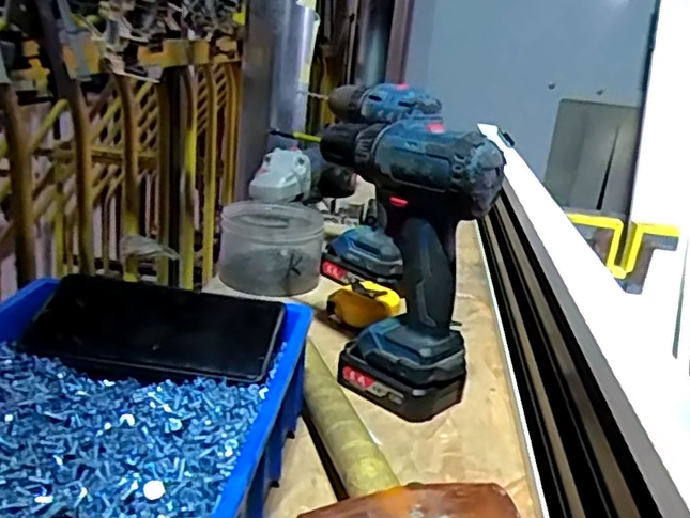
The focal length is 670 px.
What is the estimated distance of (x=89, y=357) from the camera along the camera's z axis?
42.5cm

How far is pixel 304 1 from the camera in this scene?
106.1 cm

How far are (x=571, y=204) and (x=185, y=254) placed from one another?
4.064 feet

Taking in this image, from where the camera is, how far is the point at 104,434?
1.178 ft

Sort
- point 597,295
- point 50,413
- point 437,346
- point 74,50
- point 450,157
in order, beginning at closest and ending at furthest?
1. point 50,413
2. point 450,157
3. point 437,346
4. point 74,50
5. point 597,295

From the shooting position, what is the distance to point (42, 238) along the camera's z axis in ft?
7.99

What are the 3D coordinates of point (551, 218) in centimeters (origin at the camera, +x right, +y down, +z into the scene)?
(64.2, -12.7, 208.3)

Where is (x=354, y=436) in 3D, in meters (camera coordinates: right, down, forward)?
(0.006, 0.110, 0.414)

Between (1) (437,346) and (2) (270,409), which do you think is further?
(1) (437,346)

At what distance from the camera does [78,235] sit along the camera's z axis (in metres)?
2.78

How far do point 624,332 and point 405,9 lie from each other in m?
1.49

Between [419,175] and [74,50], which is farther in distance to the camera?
[74,50]

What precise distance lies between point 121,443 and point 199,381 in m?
0.07

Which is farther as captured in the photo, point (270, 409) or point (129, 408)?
point (129, 408)

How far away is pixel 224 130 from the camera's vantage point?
157.0cm

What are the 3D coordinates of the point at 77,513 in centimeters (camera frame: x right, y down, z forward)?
(-11.5, 11.0, 28.9)

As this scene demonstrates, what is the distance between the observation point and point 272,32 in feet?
3.62

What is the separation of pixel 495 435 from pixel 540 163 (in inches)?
65.32

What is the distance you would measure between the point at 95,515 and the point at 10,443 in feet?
0.28

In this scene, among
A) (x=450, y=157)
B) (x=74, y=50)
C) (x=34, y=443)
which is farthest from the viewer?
(x=74, y=50)

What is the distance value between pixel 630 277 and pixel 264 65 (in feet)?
2.58

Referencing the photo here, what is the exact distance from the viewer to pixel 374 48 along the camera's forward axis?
8.597ft

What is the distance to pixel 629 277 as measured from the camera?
128.1 cm
